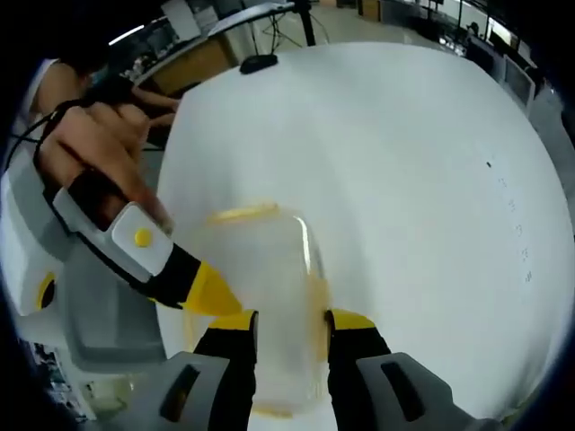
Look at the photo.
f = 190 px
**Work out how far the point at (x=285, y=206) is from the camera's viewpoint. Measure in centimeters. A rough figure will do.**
22 cm

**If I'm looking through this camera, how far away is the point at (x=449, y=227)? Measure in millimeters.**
172 mm

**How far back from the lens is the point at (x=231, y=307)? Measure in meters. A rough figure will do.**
0.10 m

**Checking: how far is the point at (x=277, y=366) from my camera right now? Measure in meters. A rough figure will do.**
0.16 m

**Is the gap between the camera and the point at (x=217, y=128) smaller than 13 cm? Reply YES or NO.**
NO

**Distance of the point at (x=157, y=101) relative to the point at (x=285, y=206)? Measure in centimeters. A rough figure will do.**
109 cm

